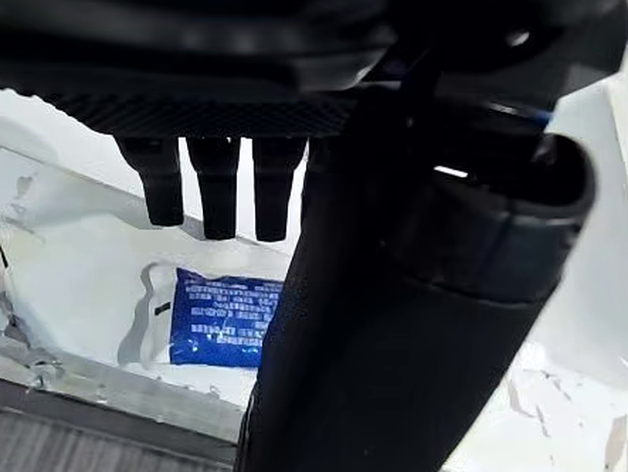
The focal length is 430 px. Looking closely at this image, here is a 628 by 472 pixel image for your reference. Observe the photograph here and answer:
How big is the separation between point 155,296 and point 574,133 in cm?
39.9

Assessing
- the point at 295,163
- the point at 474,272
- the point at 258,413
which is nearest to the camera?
the point at 474,272

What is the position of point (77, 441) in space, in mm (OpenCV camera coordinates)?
(-433, 375, 720)

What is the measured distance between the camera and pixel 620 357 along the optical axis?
291 millimetres

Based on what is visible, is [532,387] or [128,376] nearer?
[128,376]

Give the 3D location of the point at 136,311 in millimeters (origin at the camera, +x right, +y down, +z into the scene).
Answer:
(-75, 32, 171)

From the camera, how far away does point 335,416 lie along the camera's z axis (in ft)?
0.193

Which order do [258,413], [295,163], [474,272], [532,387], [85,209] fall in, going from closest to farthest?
[474,272], [258,413], [295,163], [85,209], [532,387]

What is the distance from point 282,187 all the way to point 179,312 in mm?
79

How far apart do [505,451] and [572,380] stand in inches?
3.00

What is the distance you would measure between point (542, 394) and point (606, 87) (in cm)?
35.3

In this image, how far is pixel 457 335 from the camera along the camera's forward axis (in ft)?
0.170

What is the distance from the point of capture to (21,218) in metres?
0.174

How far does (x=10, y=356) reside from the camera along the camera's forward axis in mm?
154

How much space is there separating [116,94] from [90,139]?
0.188m

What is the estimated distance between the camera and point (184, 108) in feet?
0.217

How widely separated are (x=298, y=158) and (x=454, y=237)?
2.91 inches

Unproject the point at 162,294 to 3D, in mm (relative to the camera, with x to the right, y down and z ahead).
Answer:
(-67, 26, 181)

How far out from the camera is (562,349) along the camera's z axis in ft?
0.924

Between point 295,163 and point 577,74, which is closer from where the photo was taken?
point 577,74

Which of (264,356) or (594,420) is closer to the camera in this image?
(264,356)

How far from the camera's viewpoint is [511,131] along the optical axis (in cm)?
5.4

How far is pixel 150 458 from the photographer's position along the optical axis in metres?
0.756
